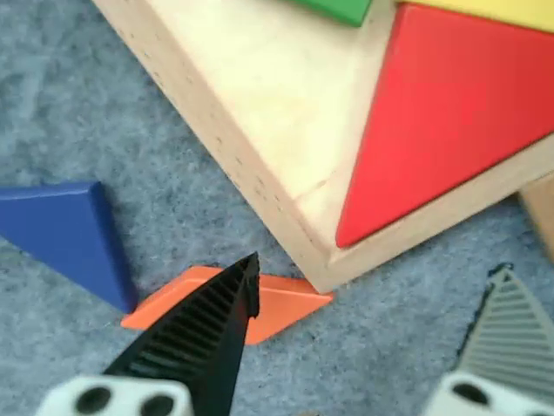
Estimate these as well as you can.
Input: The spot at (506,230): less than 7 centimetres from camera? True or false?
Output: false
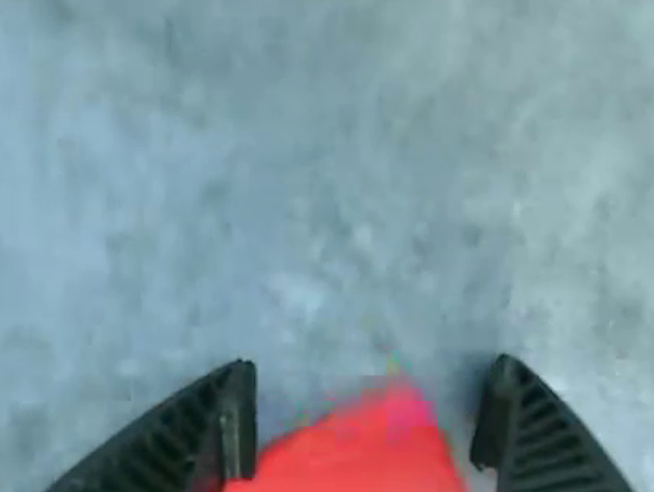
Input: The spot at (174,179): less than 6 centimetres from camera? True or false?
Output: false
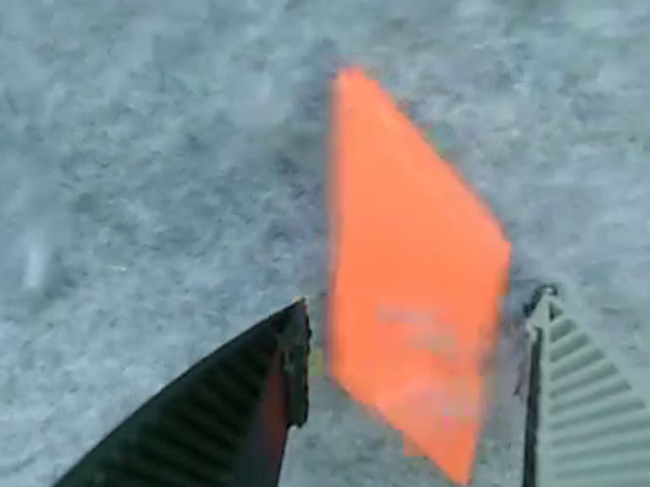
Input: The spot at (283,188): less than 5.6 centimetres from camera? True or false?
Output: false
